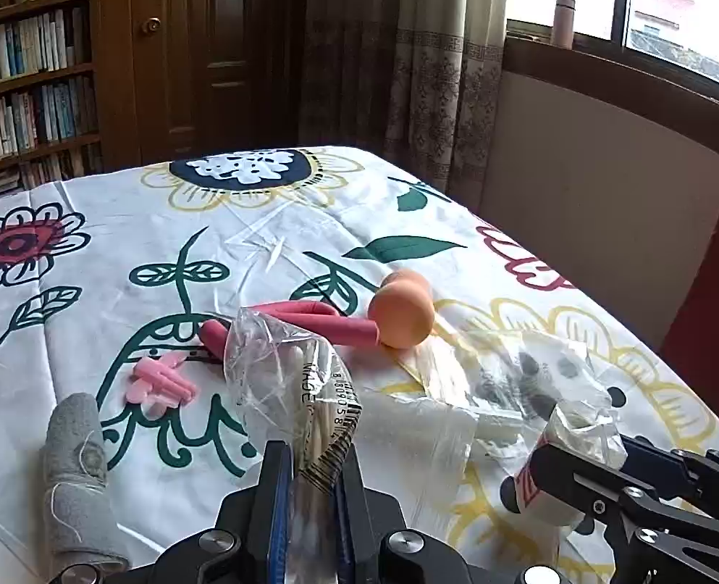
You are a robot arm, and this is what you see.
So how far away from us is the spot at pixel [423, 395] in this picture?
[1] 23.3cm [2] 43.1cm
1
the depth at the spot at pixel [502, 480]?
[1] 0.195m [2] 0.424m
1
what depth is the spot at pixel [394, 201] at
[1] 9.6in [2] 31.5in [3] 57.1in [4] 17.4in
4
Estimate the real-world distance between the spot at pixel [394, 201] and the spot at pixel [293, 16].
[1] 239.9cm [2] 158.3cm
2
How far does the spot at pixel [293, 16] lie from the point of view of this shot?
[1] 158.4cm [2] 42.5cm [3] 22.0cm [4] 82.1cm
1
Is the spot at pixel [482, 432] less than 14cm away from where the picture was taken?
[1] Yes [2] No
2
